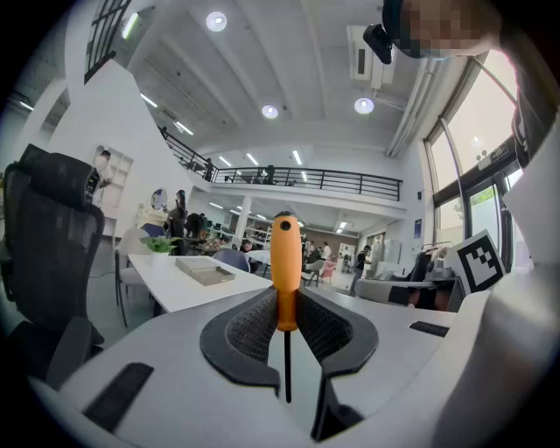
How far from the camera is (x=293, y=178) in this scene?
15.374ft

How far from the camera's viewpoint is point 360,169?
13.428 ft

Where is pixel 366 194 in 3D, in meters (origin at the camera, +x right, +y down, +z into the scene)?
(2.636, -0.921, 3.774)

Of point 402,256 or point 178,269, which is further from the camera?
point 402,256

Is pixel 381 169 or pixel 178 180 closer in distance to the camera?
pixel 178 180

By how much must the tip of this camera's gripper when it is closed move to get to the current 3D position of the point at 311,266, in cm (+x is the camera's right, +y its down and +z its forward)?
(58.8, 84.4, 254.7)

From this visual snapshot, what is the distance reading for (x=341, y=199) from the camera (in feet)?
12.12

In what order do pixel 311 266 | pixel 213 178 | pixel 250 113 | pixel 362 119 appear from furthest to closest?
pixel 213 178
pixel 250 113
pixel 362 119
pixel 311 266

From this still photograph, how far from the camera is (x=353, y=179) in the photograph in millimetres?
3929

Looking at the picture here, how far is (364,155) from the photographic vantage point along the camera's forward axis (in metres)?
4.12

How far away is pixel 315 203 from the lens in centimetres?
396.1

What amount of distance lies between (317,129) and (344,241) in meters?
5.25

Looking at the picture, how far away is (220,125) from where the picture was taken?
5341 millimetres

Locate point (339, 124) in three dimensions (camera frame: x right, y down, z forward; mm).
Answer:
(2190, -3841, 4204)

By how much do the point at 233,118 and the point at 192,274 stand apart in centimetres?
686.8

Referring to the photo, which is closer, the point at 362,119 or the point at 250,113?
the point at 362,119

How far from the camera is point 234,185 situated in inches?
197.76

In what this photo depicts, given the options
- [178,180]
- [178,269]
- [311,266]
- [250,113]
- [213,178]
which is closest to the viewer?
[178,269]

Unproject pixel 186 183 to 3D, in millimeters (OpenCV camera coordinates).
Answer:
(-2836, -1185, 3303)

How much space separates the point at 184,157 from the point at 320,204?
567.8 cm

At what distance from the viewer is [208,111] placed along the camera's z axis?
4441 millimetres

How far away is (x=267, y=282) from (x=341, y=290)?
12.312ft

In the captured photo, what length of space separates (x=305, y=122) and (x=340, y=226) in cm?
466.7

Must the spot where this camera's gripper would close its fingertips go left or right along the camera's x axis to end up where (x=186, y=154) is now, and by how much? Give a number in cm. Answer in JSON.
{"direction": "left", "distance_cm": 411.5}

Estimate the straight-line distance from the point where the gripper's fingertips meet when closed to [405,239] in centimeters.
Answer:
437.0

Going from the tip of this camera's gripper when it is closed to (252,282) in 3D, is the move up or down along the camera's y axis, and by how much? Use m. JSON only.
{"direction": "down", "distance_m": 0.332}

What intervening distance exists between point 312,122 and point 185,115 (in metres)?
6.12
